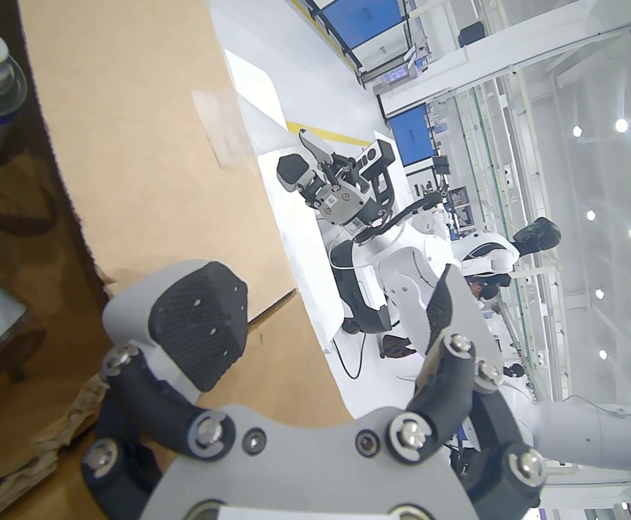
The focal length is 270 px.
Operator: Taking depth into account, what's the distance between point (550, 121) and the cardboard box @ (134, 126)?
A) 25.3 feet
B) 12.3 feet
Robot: A)
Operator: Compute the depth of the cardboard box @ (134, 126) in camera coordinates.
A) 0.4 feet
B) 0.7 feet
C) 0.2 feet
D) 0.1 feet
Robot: A)
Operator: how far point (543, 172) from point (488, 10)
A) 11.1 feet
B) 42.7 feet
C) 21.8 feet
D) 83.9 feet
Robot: A)
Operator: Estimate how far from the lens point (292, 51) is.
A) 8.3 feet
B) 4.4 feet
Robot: A)
